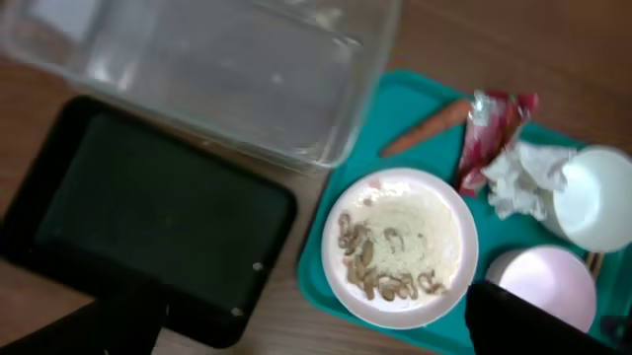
Operator: Estimate the red wrapper's position minus the fingertip point, component-wise along the camera axes x right, y down, z forward, in inches.
Robot: (8.7, -4.2, 11.3)
Operator: Position of the white tissue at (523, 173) w.r.t. the fingertips, camera axes x right, y down, z forward, in inches.
Robot: (9.3, -1.6, 10.4)
